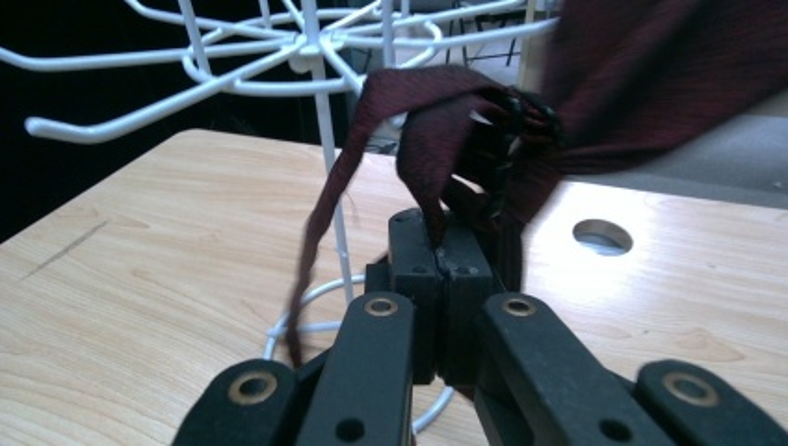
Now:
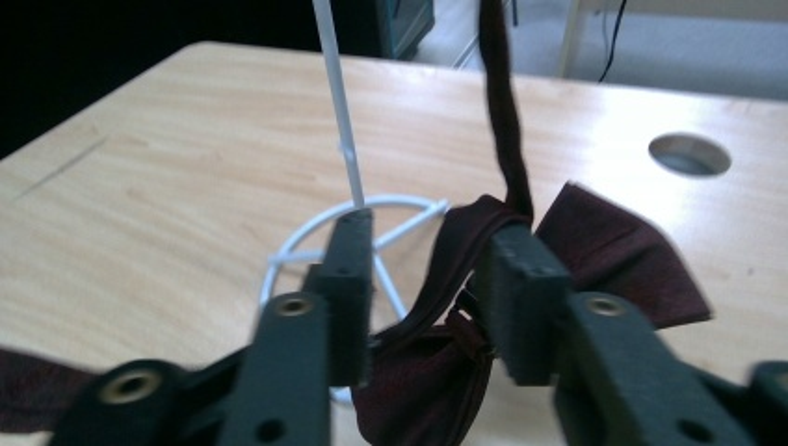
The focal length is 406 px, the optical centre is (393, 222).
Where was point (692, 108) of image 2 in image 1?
[605, 198]
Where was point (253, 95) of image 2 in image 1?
[244, 181]
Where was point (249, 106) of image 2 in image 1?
[241, 191]
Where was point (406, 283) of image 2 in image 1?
hidden
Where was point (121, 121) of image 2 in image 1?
[121, 204]
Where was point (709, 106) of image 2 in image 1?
[616, 198]
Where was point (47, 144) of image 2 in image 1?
[49, 225]
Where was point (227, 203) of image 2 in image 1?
[226, 282]
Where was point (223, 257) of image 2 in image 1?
[226, 331]
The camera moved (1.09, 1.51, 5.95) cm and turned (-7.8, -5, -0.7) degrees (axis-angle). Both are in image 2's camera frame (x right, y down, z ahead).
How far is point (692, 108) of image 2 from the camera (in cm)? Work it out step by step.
In image 1: (605, 198)
Lens distortion: small
Without the rotation = (605, 198) rotated by (7.8, 5, 0.7) degrees = (657, 142)
Shift in x = 657 - 692 = -35 px
Pixels from centre = 657 - 393 = 264 px
Depth = (focal length · move right - pixels from centre · move ahead) / shift = (406 · 1.09 - 264 · 5.95) / (-35) = (442.54 - 1570.8) / (-35) = -1128.26 / (-35) = 32.2 cm
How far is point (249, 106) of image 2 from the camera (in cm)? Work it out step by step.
In image 1: (241, 191)
Lens distortion: small
Without the rotation = (241, 191) rotated by (7.8, 5, 0.7) degrees = (278, 134)
Shift in x = 278 - 249 = 29 px
Pixels from centre = 278 - 393 = -115 px
Depth = (focal length · move right - pixels from centre · move ahead) / shift = (406 · 1.09 - (-115) · 5.95) / 29 = (442.54 - (-684.25)) / 29 = 1126.79 / 29 = 38.9 cm
